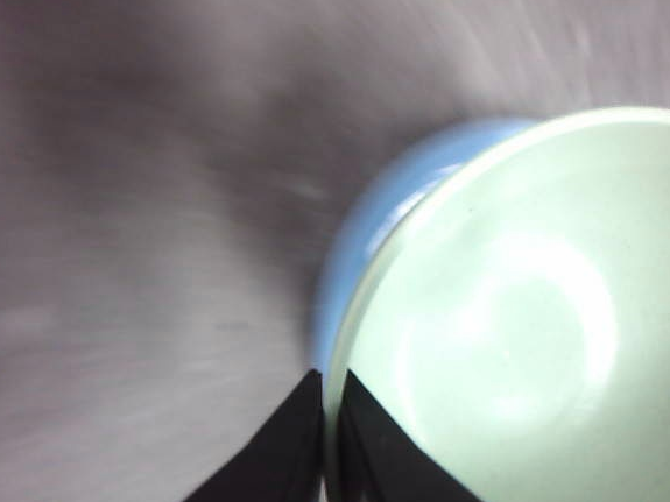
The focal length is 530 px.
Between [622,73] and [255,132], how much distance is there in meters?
0.224

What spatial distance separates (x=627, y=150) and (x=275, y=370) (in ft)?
0.537

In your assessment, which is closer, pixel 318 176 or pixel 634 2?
pixel 318 176

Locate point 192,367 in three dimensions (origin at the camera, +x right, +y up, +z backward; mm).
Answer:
(-61, -50, -226)

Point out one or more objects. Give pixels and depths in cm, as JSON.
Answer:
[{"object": "bowl", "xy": [508, 338], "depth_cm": 17.3}]

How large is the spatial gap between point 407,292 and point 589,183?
59mm

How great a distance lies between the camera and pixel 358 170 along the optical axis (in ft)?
0.839

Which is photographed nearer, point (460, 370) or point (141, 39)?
point (460, 370)

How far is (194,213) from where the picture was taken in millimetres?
230

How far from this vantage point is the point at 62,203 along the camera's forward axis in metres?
0.213

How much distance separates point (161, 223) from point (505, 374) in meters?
0.149

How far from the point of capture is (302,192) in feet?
0.808

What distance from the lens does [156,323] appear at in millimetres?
222

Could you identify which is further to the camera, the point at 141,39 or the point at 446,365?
the point at 141,39

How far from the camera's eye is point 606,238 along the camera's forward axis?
0.162 metres

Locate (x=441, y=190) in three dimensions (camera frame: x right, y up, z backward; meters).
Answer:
(0.022, 0.013, -0.112)

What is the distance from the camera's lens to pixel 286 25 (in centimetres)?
24.9

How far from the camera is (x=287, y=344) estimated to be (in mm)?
240
